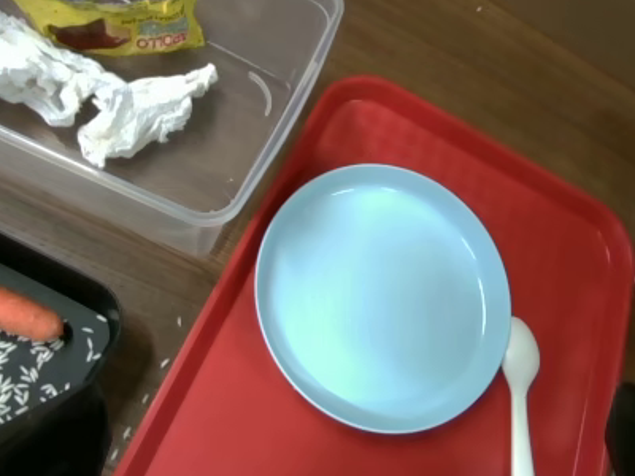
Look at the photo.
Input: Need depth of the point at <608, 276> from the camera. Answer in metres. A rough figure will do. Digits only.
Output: 0.42
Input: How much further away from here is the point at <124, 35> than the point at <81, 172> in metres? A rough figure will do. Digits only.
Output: 0.10
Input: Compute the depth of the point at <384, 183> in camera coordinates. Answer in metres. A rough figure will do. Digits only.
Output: 0.39
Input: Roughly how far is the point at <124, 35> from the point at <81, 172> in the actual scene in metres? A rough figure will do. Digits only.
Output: 0.15
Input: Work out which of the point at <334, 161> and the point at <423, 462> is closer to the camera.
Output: point at <423, 462>
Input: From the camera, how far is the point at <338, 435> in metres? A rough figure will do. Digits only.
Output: 0.33
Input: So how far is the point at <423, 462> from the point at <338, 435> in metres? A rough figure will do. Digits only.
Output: 0.06
